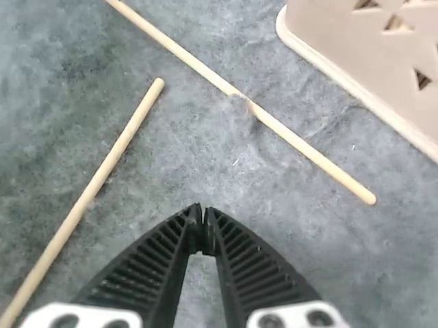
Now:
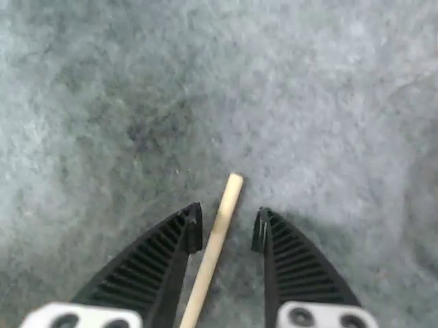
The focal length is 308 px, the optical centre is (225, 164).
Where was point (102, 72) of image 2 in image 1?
[49, 24]
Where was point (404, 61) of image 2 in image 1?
[256, 34]
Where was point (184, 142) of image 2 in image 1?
[103, 72]
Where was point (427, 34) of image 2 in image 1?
[270, 20]
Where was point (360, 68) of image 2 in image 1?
[228, 36]
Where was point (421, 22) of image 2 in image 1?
[268, 13]
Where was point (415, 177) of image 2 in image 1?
[260, 101]
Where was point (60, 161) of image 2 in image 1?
[3, 80]
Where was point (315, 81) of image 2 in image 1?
[200, 41]
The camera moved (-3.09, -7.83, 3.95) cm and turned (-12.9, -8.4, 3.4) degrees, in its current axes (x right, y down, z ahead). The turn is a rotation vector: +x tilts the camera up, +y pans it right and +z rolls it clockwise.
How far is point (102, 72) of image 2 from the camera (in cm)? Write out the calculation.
Match in image 1: (49, 24)
Lens distortion: small
With the camera's turn undone = (49, 24) rotated by (12.9, 8.4, -3.4) degrees = (76, -45)
Disparity in y = -45 - 72 = -117 px
Pixels from centre = -45 - 164 = -209 px
Depth = (focal length * move down - pixels from centre * move ahead) / disparity = (308 * (-7.83) - (-209) * 3.95) / (-117) = (-2411.64 - (-825.55)) / (-117) = -1586.09 / (-117) = 13.6 cm
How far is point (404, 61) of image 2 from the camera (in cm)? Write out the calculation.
Match in image 1: (256, 34)
Lens distortion: small
With the camera's turn undone = (256, 34) rotated by (12.9, 8.4, -3.4) degrees = (299, -67)
Disparity in y = -67 - 61 = -128 px
Pixels from centre = -67 - 164 = -231 px
Depth = (focal length * move down - pixels from centre * move ahead) / disparity = (308 * (-7.83) - (-231) * 3.95) / (-128) = (-2411.64 - (-912.45)) / (-128) = -1499.19 / (-128) = 11.7 cm
